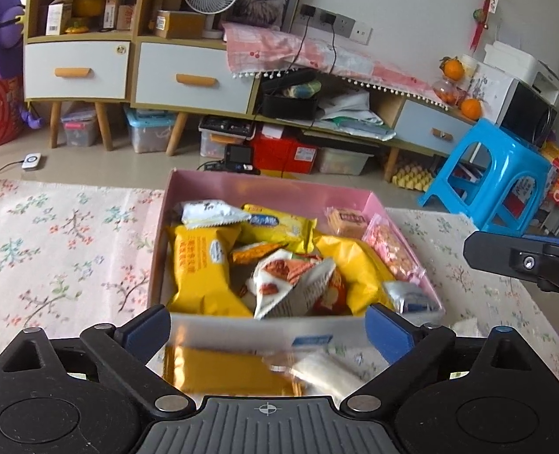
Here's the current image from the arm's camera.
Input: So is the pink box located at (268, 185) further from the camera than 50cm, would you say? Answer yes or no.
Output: no
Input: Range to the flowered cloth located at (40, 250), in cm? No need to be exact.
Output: 26cm
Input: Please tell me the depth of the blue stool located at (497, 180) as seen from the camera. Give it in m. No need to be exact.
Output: 0.93m
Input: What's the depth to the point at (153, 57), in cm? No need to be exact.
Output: 82cm
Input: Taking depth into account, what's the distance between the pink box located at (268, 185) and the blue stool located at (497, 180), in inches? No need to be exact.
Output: 37in
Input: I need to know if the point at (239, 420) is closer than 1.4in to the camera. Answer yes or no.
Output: no
